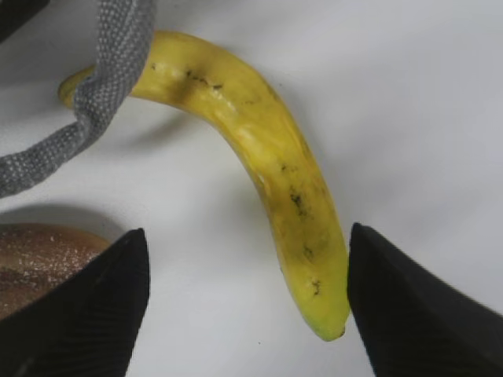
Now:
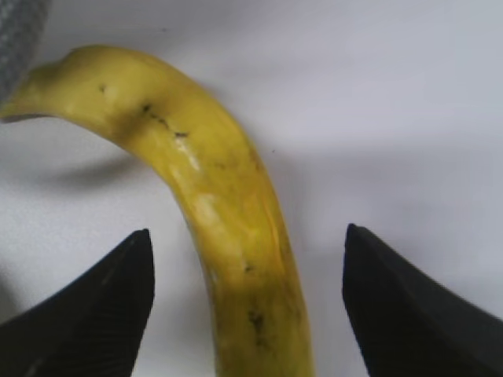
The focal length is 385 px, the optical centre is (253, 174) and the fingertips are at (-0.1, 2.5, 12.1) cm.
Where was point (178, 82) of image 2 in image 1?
[205, 48]
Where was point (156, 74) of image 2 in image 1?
[188, 46]
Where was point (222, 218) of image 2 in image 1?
[259, 138]
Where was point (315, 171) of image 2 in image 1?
[315, 91]
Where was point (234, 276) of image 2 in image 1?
[275, 175]
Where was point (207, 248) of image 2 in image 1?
[253, 160]
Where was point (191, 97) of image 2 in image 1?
[217, 57]
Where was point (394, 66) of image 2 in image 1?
out of view
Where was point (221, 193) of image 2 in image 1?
[254, 122]
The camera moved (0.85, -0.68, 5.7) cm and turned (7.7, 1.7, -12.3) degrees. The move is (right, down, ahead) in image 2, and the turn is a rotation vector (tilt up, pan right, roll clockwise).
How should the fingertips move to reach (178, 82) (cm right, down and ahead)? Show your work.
In image 1: (205, 48)
Lens distortion: small
Corrected for the turn = (205, 48) rotated by (-7.7, -1.7, 12.3) degrees = (217, 94)
Parallax in x = 217 - 178 = 39 px
Pixels from centre = 217 - 253 = -36 px
Depth = (focal length * move right - pixels from centre * move ahead) / parallax = (385 * 0.85 - (-36) * 5.7) / 39 = (327.25 - (-205.2)) / 39 = 532.45 / 39 = 13.7 cm
Right of the camera = (x - centre x) * depth / focal length = (178 - 253) * 13.7 / 385 = -2.7 cm
Down from the camera = (y - centre y) * depth / focal length = (82 - 174) * 13.7 / 385 = -3.3 cm
Offset = (right, down, depth) - fingertips = (-2.7, -3.3, 13.7) - (-0.1, 2.5, 12.1) = (-2.6, -5.8, 1.6) cm
Would the fingertips close on that exact spot? no
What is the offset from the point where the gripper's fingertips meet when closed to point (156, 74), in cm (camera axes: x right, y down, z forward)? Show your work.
In image 1: (188, 46)
Lens distortion: small
Corrected for the turn = (188, 46) rotated by (-7.7, -1.7, 12.3) degrees = (201, 89)
Parallax in x = 201 - 156 = 45 px
Pixels from centre = 201 - 253 = -52 px
Depth = (focal length * move right - pixels from centre * move ahead) / parallax = (385 * 0.85 - (-52) * 5.7) / 45 = (327.25 - (-296.4)) / 45 = 623.65 / 45 = 13.9 cm
Right of the camera = (x - centre x) * depth / focal length = (156 - 253) * 13.9 / 385 = -3.5 cm
Down from the camera = (y - centre y) * depth / focal length = (74 - 174) * 13.9 / 385 = -3.6 cm
Offset = (right, down, depth) - fingertips = (-3.5, -3.6, 13.9) - (-0.1, 2.5, 12.1) = (-3.4, -6.1, 1.8) cm
Would the fingertips close on that exact spot? no
